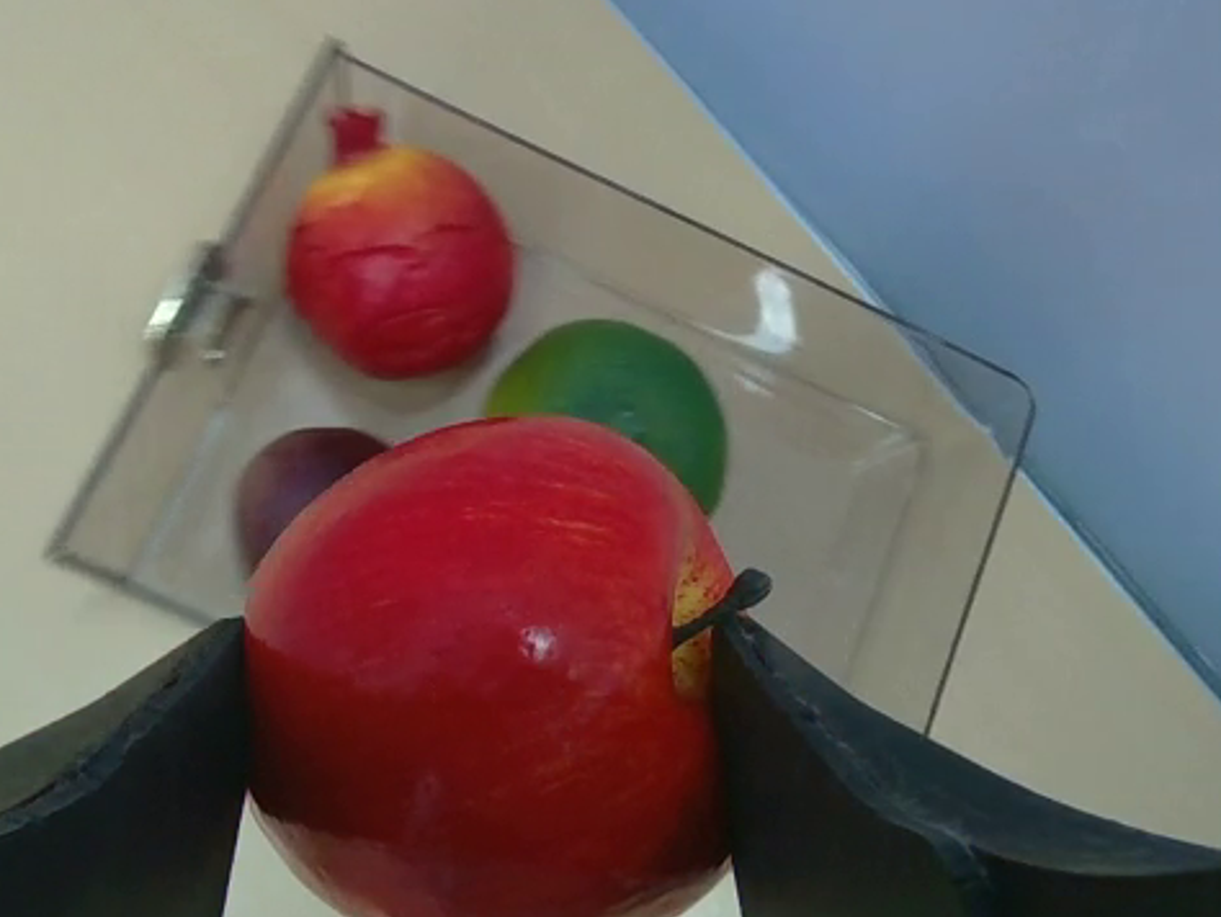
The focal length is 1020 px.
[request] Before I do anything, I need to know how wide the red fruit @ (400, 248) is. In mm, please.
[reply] 62
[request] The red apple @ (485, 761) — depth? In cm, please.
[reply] 11.6
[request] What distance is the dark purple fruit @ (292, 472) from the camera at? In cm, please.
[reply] 26.7
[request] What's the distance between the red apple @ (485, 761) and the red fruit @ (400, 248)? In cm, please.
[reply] 18.4
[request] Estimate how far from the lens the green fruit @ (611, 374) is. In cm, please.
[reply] 27.9
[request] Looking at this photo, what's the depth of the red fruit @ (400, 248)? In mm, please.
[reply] 270
